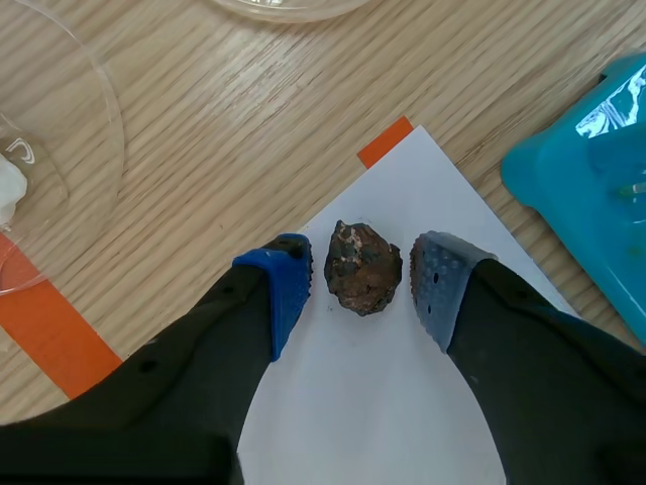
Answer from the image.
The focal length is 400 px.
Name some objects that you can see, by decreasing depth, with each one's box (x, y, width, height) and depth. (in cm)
white paper sheet: [238, 127, 335, 358]; 12.4 cm
orange tape strip: [357, 117, 57, 52]; 12.3 cm
orange tape strip: [0, 234, 121, 164]; 12.1 cm
clear plastic cup: [0, 0, 124, 295]; 11.9 cm
white cotton ball: [0, 155, 27, 71]; 11.1 cm
teal plastic container: [502, 54, 144, 290]; 11.1 cm
brown rock: [324, 220, 79, 96]; 10.3 cm

